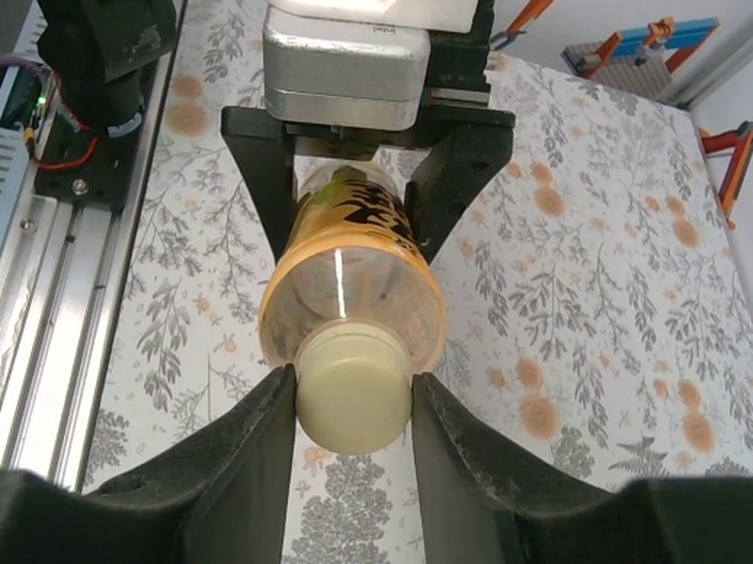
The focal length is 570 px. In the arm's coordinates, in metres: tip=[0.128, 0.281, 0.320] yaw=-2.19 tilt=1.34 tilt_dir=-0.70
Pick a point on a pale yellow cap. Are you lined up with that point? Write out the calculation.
Pale yellow cap: at (353, 384)
Going straight down, the gripper lands at: (352, 383)
Gap right in the image ≈ -0.003 m
Gap up in the image ≈ -0.003 m
Image right, in the arm's axes = (cos(yaw), sin(yaw)) = (cos(-2.19), sin(-2.19)) = (-0.580, -0.814)
Image up, in the arm's axes = (-sin(yaw), cos(yaw)) = (0.814, -0.580)
Move = gap right * image right + gap up * image up = -0.003 * (-0.580, -0.814) + (-0.003) * (0.814, -0.580) = (-0.001, 0.004) m
Target = tip + move = (0.128, 0.281) + (-0.001, 0.004) = (0.127, 0.285) m
Length of the move = sqrt((-0.001)^2 + 0.004^2) = 0.004 m
Lined up (within 0.02 m)? 0.004 < 0.02, so yes
